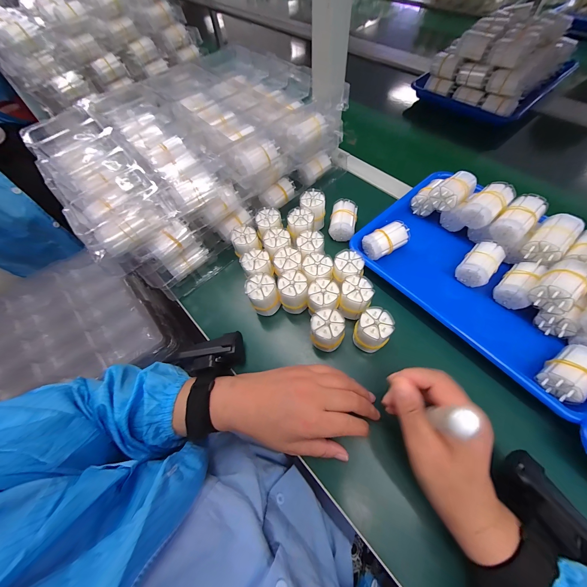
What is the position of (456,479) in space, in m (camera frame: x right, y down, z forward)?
(0.126, 0.144, 0.191)

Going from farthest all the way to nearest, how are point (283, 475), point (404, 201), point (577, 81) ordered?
point (577, 81)
point (404, 201)
point (283, 475)

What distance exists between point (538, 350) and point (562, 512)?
16.5cm

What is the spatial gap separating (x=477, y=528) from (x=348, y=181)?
50.0 cm

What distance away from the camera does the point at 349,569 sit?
0.333 meters

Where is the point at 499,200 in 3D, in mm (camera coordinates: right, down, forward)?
(277, -125, 331)

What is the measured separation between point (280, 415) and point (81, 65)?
0.813 m

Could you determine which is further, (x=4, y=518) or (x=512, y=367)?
(x=512, y=367)

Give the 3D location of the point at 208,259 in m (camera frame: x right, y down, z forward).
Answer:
(-0.138, -0.056, 0.400)

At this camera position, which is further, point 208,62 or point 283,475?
point 208,62

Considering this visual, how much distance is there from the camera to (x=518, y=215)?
1.039 feet

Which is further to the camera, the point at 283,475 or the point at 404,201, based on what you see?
the point at 404,201

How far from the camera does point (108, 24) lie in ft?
1.746

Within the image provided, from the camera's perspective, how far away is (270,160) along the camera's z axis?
0.358 m

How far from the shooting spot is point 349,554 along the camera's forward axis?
0.342 meters

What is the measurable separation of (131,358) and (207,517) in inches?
13.86

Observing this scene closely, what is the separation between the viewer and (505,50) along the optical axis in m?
0.482

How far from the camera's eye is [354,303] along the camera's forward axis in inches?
11.79

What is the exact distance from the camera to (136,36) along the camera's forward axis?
565 millimetres

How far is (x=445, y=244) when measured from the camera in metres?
0.389

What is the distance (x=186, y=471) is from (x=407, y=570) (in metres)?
0.227

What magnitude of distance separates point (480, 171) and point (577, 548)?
0.693 m

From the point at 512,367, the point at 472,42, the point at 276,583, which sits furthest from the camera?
the point at 472,42
